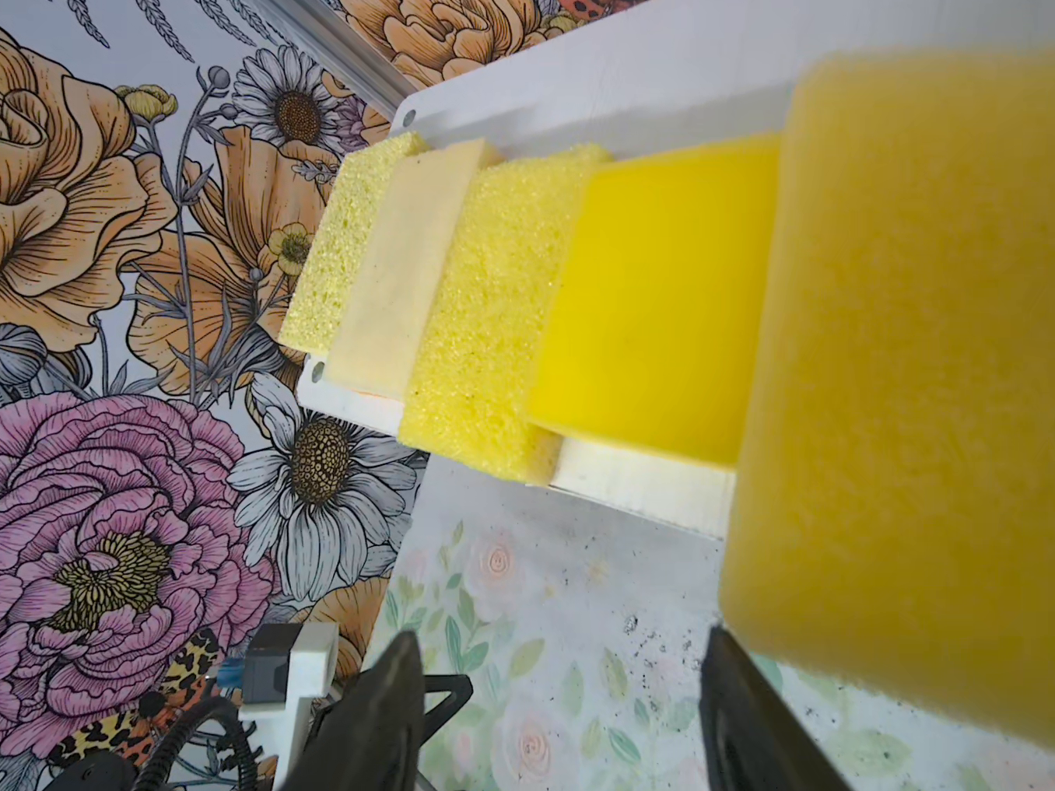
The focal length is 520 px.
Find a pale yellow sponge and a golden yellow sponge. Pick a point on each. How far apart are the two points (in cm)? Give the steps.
Pale yellow sponge: at (359, 187), depth ≈ 31.0 cm
Golden yellow sponge: at (515, 229), depth ≈ 20.5 cm
Offset in the image plane ≈ 11.2 cm
Depth offset = 31.0 - 20.5 = 10.5 cm
Straight-line distance = √(offset in the image plane² + depth offset²) = √(11.2² + 10.5²) = 15.4 cm
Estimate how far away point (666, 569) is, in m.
0.502
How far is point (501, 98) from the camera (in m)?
0.277
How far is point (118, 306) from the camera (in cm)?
51.2
